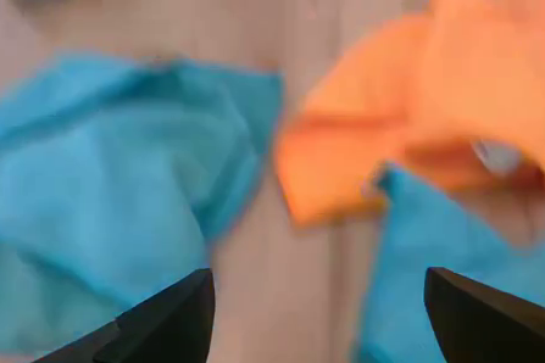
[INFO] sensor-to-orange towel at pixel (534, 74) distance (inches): 10
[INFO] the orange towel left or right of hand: right
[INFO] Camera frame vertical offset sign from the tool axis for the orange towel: up
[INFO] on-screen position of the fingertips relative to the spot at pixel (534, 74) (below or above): below
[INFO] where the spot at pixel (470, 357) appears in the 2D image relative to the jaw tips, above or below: below
